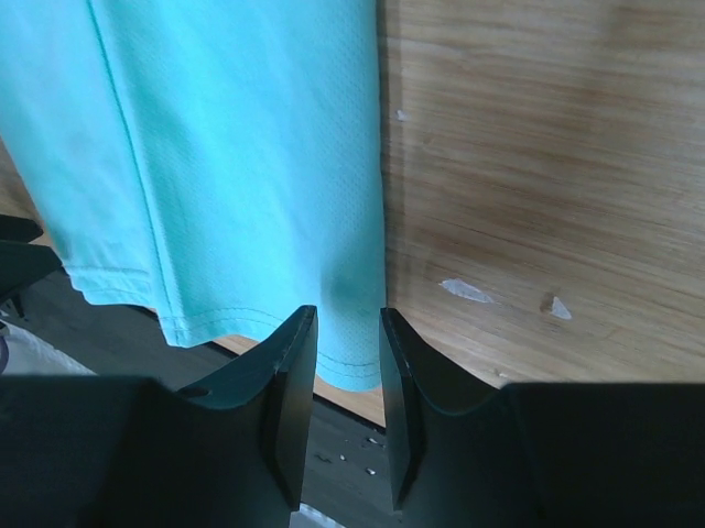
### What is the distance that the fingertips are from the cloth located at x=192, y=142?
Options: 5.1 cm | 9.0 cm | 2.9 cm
9.0 cm

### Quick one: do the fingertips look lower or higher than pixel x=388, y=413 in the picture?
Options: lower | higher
higher

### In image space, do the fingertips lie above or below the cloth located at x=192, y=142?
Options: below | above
below

